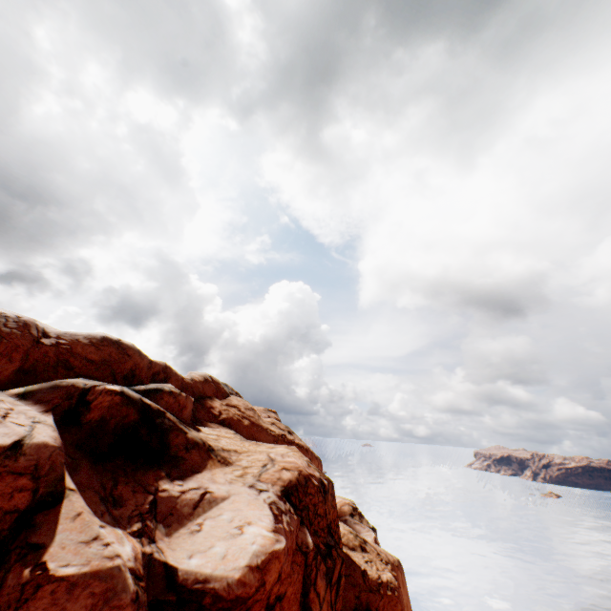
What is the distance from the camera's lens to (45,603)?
360 inches

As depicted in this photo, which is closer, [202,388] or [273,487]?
[273,487]

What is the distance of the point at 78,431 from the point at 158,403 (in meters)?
6.00

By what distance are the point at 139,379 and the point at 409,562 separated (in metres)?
71.1

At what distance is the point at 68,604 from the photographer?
9.34m

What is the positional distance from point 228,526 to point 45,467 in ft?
27.0

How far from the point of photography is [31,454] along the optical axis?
486 inches

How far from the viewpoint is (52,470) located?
12531mm

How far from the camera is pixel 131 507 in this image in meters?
13.9

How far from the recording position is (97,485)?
14.1m

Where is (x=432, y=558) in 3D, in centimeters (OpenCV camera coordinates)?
(2785, 5517, 6675)

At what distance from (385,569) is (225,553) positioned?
18.6 meters

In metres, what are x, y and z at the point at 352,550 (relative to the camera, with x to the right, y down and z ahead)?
(3.98, 20.64, 25.75)

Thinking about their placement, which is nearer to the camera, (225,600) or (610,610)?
(225,600)

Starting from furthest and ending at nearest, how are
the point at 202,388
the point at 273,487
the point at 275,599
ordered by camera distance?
1. the point at 202,388
2. the point at 273,487
3. the point at 275,599

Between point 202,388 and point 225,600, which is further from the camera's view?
point 202,388

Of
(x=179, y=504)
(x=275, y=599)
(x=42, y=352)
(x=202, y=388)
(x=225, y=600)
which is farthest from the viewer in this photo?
(x=202, y=388)

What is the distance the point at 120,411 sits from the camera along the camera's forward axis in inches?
707

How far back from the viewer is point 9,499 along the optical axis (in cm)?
1108

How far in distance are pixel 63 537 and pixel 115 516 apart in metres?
2.30

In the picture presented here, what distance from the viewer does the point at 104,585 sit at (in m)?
9.96

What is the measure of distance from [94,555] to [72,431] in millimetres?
7762

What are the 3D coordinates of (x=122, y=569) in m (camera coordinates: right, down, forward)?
(-6.24, 9.01, 10.43)
